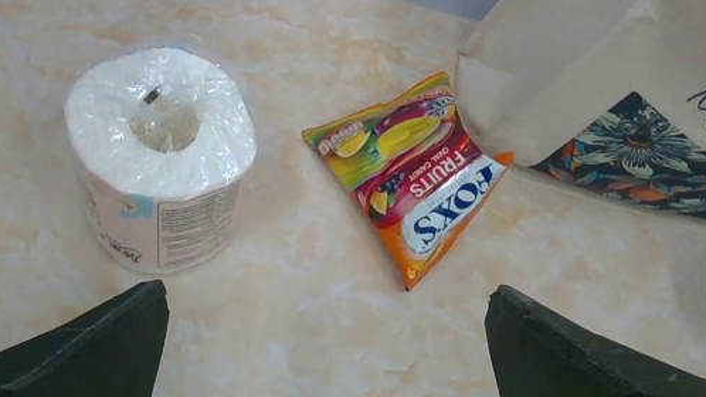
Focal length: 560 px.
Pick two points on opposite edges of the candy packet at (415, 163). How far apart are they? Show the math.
Real span ≈ 12.9 cm
Endpoints: (376, 105), (463, 232)
Apparent span = √((463 - 376)² + (232 - 105)²) = 154 px
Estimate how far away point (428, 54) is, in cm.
56.4
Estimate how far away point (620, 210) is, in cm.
53.5
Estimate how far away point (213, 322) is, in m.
0.383
